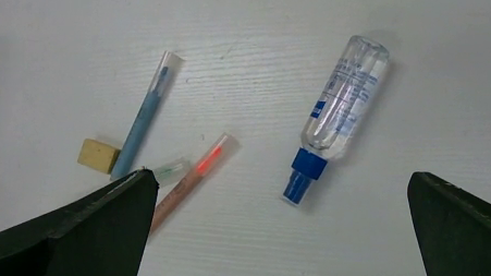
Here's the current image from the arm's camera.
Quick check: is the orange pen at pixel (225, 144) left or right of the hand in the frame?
Left.
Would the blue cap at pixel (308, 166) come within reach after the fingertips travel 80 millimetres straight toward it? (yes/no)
No.
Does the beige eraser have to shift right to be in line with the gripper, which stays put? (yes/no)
Yes.
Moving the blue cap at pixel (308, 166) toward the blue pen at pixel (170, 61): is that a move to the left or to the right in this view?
Left.
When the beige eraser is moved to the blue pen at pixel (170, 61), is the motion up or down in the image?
Up.
